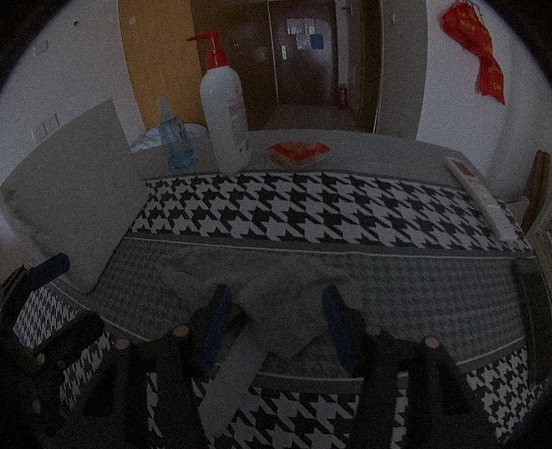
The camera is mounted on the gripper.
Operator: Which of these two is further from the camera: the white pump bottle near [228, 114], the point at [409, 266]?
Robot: The white pump bottle near [228, 114].
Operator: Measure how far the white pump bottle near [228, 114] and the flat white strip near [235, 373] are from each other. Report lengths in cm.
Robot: 26 centimeters.
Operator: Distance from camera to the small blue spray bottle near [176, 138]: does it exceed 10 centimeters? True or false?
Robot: True.
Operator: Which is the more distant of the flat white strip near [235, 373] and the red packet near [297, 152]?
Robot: The red packet.
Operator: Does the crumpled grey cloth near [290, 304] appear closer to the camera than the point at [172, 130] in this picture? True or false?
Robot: True.
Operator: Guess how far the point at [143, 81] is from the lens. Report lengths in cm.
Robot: 94 centimeters.
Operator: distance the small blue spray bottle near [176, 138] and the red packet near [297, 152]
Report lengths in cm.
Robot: 19 centimeters.
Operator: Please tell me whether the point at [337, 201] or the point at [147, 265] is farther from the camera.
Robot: The point at [337, 201].
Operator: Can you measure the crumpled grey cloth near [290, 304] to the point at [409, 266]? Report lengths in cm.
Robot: 11 centimeters.
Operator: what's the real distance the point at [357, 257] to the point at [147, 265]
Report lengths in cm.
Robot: 20 centimeters.
